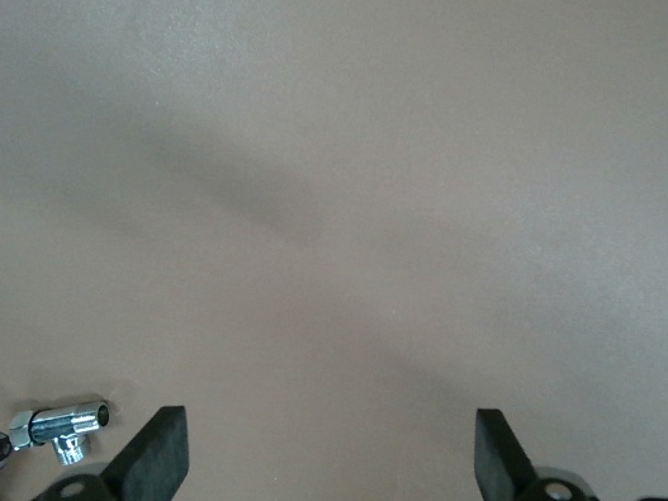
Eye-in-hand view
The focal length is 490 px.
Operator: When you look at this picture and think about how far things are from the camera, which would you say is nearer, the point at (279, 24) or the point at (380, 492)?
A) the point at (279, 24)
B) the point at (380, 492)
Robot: A
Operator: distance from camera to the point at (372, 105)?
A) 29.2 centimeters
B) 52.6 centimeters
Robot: A
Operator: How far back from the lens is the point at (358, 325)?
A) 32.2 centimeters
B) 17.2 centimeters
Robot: A
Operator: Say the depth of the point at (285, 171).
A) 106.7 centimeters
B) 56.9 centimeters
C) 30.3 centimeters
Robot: C
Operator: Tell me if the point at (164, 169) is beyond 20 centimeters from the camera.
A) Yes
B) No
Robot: A
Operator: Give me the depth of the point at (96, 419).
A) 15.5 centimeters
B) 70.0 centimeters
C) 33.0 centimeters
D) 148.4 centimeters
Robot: C
